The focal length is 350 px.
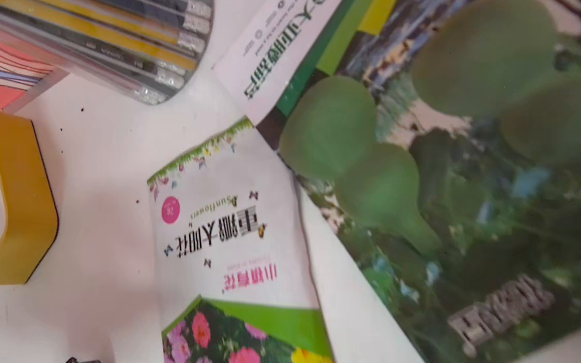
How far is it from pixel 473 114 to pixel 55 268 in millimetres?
315

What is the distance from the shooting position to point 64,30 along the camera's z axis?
159 mm

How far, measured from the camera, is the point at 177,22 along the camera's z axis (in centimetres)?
19.7

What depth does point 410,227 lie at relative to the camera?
14.5cm

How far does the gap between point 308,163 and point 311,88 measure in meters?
0.033

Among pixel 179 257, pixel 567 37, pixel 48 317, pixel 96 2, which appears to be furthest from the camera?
pixel 48 317

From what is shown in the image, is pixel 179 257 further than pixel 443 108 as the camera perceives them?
Yes

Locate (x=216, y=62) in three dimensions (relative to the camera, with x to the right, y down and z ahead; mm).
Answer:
(-46, -66, 212)

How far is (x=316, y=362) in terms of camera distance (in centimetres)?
15.3

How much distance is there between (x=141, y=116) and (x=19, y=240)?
0.500 ft

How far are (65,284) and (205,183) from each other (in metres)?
0.174

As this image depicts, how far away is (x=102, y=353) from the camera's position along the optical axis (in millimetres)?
223

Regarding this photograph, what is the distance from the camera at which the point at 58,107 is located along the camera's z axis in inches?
11.91

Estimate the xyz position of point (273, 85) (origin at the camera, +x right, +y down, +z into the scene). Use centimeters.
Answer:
(-1.1, -4.5, 18.6)

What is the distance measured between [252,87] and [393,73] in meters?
0.071

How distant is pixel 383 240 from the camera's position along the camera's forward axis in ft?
0.486

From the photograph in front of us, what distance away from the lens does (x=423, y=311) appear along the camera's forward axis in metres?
0.138

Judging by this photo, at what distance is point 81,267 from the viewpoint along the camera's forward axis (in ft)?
0.823

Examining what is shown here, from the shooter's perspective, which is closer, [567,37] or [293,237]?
[567,37]

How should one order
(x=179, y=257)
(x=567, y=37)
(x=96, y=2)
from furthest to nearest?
(x=179, y=257) → (x=96, y=2) → (x=567, y=37)

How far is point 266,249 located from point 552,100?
11.5 cm

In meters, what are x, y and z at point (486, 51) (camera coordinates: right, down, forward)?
(0.065, -0.041, 0.144)

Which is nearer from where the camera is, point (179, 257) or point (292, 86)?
point (292, 86)
